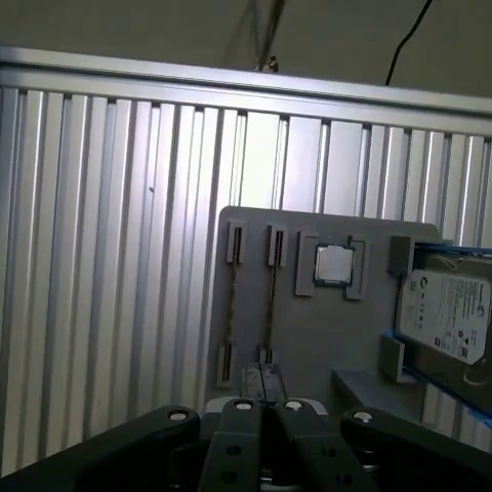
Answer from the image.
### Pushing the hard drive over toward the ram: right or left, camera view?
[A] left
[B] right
A

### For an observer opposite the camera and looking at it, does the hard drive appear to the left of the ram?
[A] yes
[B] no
A

